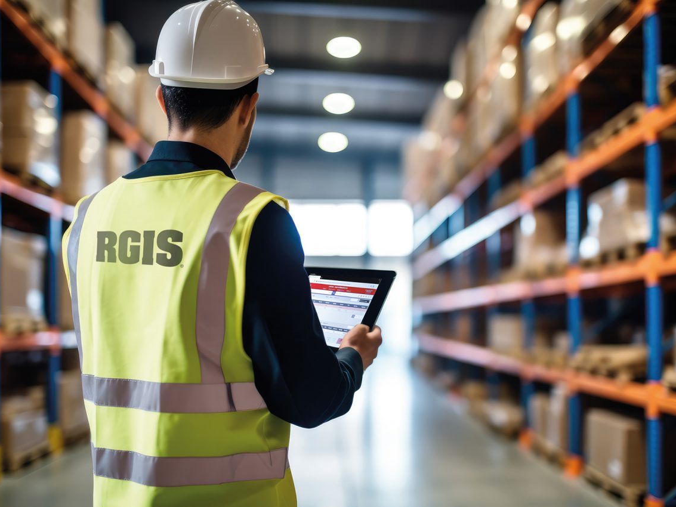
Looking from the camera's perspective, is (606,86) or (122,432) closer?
(122,432)

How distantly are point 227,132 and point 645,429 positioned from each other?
4220 millimetres

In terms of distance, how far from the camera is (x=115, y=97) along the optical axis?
7.16 metres

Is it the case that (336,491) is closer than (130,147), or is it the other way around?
(336,491)

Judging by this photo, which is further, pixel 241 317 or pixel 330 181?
pixel 330 181

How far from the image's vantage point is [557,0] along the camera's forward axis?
6343 millimetres

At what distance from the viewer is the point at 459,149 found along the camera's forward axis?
8985 mm

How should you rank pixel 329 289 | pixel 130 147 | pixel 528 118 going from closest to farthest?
pixel 329 289 < pixel 528 118 < pixel 130 147

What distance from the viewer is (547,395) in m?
6.37

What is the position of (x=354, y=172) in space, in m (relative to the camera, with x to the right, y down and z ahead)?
(0.53, -2.65, 19.43)

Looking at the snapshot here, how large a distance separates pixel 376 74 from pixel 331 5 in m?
2.60

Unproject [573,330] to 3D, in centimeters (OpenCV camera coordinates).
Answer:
(208, 68, 523)

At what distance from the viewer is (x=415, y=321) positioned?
48.2 ft

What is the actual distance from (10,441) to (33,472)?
0.38 meters

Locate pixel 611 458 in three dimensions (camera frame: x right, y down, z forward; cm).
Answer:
(199, 149, 432)

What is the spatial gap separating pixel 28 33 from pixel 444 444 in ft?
18.3

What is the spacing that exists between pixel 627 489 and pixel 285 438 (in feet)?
11.8

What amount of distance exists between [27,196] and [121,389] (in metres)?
4.46

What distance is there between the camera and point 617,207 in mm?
4406

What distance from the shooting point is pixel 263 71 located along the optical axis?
5.33 feet

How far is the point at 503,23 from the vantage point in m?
6.83

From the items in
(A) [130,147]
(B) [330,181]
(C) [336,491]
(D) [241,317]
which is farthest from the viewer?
(B) [330,181]

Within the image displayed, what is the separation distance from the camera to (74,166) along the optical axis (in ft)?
19.8
